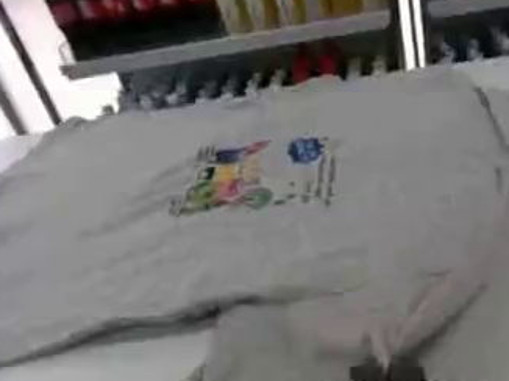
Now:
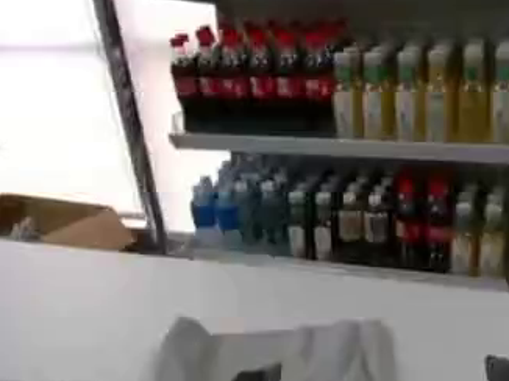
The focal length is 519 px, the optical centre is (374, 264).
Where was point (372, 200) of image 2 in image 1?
[272, 88]
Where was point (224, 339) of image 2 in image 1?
[219, 134]
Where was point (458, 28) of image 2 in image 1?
out of view
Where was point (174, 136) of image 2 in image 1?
[64, 68]
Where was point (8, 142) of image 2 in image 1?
out of view
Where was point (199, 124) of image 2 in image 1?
[87, 50]
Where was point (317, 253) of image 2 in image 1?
hidden
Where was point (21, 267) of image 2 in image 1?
[21, 147]
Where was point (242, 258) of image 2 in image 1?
hidden
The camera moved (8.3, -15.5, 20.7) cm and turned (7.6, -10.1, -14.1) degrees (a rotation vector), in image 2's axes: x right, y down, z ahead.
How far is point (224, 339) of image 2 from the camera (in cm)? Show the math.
Match in image 1: (219, 134)
Lens distortion: small
Without the rotation = (219, 134) rotated by (-7.6, 10.1, 14.1) degrees = (342, 187)
Parallax in y = 187 - 339 = -152 px
Pixels from centre = 187 - 264 = -77 px
Depth = (focal length * move down - pixels from centre * move ahead) / parallax = (519 * (-15.5) - (-77) * 20.7) / (-152) = (-8044.5 - (-1593.9)) / (-152) = -6450.6 / (-152) = 42.4 cm
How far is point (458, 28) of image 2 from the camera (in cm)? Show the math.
Match in image 1: out of view, so can't triangulate
Depth by eye ≈ 136.5 cm
